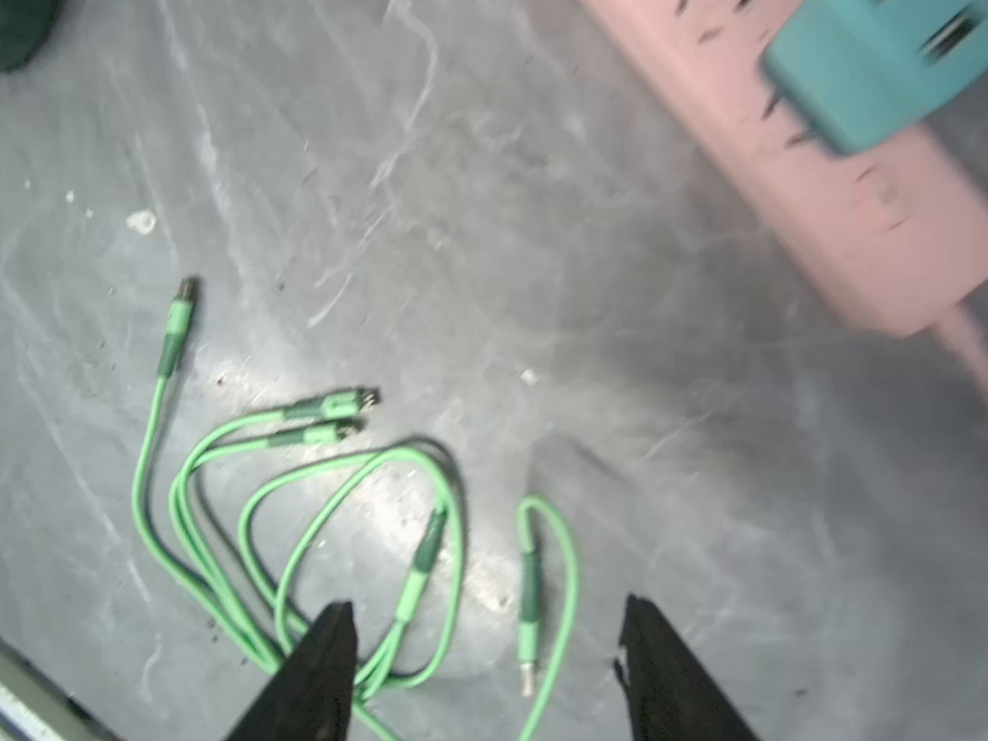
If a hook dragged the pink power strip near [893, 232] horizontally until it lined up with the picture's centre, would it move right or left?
left

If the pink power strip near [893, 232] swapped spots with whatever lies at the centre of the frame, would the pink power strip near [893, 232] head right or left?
left

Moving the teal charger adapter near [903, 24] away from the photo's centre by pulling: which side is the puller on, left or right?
right

